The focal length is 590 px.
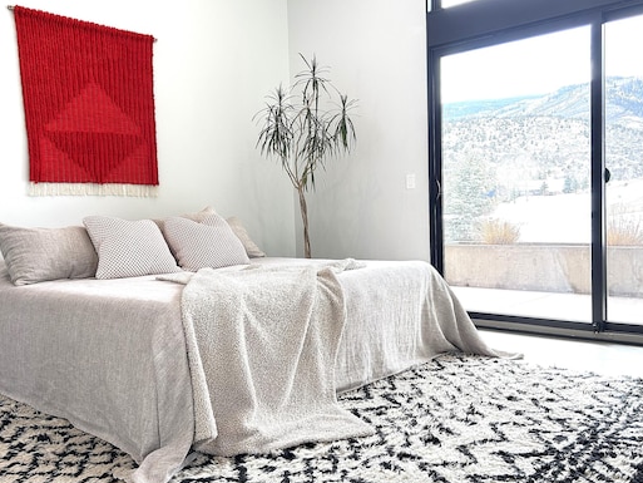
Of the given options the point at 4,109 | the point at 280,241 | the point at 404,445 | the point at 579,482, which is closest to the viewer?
the point at 579,482

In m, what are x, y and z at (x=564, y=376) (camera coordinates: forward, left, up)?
(2.81, -1.18, -0.66)

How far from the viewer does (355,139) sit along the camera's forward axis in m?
4.82

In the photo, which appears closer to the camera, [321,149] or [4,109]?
[4,109]

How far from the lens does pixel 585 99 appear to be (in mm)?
3711

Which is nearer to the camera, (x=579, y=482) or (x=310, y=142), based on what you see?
(x=579, y=482)

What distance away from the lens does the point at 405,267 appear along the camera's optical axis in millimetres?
3203

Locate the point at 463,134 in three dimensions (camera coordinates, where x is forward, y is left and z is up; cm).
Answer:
(434, -106, 80)

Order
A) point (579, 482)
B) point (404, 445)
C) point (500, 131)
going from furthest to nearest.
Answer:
1. point (500, 131)
2. point (404, 445)
3. point (579, 482)

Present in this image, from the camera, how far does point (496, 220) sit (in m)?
4.21

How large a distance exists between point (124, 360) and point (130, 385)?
97 millimetres

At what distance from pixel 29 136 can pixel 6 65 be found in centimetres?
42

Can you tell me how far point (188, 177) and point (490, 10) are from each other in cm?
250

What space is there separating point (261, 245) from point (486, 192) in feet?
6.32

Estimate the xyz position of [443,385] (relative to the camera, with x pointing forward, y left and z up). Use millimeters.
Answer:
(2764, -578, -684)

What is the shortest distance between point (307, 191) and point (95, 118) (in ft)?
6.32

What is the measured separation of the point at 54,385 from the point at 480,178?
309cm

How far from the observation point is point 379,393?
2699 mm

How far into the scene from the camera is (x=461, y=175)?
4.36 metres

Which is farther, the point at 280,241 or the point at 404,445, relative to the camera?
the point at 280,241

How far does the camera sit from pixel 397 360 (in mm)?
3025

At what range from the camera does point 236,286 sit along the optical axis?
2.31m

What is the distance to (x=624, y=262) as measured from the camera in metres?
3.60
